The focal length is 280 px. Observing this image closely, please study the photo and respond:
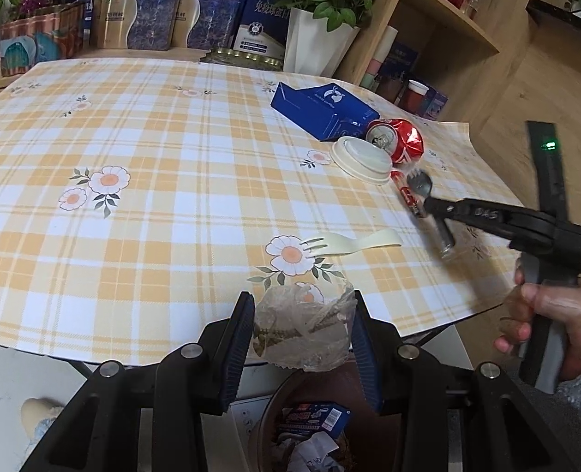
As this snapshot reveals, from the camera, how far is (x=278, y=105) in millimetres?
397

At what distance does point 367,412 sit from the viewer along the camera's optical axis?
0.42 metres

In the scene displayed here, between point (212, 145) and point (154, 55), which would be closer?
point (212, 145)

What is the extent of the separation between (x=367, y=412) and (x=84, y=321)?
1.519 feet

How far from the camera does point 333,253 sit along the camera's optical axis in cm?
23.7

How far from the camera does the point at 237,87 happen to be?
1.394 feet

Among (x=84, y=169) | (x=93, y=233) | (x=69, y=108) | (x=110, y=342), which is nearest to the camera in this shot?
(x=110, y=342)

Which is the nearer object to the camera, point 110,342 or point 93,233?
point 110,342

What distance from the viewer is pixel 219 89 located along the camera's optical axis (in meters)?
0.40

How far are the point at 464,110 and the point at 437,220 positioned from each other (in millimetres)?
743

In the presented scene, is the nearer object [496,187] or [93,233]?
[93,233]

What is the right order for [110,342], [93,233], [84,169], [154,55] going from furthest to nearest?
[154,55]
[84,169]
[93,233]
[110,342]

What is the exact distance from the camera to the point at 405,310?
218mm

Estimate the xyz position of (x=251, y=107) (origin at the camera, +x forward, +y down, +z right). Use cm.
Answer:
(38.2, -18.6, -5.7)

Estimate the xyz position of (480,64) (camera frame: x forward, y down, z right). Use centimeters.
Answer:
(63.1, -54.2, 60.3)

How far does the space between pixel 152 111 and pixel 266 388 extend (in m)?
0.58

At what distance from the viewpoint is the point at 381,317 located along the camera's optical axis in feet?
0.68

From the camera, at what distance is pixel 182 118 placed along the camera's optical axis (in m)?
0.31

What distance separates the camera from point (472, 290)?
0.26 metres

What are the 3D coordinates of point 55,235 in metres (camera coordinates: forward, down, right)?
(0.158, 0.002, -0.174)

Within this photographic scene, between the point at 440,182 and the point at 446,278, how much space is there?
0.760 ft

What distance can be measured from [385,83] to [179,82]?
1.945 ft

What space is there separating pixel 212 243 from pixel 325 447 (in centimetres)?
34.7
